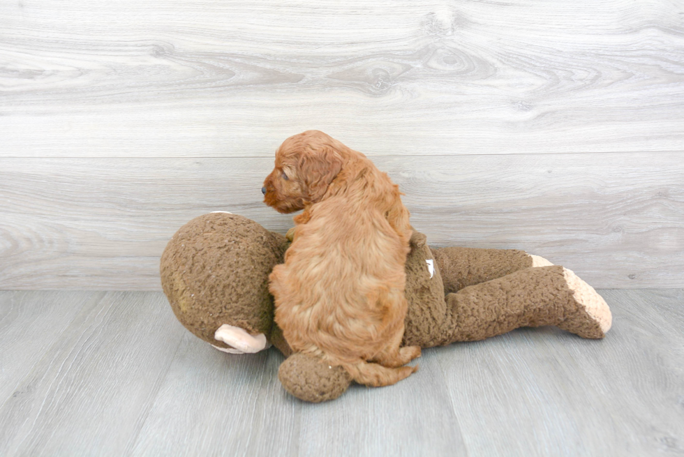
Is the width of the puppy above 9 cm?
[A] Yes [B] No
A
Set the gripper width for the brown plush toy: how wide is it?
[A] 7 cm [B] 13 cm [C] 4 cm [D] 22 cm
D
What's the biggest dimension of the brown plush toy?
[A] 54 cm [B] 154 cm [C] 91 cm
A
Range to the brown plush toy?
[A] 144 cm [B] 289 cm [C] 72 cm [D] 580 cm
C
